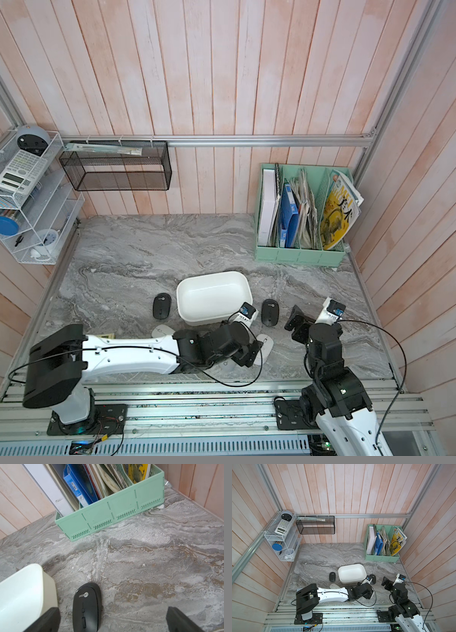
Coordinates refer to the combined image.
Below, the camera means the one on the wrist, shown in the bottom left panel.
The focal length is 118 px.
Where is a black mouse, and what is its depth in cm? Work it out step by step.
Pixel: (87, 610)
Edges: (72, 610), (102, 611)
Size in the image = √((102 − 72)² + (611 − 610)²) = 30 px
Physical size ≈ 6.0 cm
Depth = focal length × physical size ÷ size in the image = 118 × 6.0 ÷ 30 = 23.6 cm
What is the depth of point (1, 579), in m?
0.42
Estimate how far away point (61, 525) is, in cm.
35.7
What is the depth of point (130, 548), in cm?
31.6
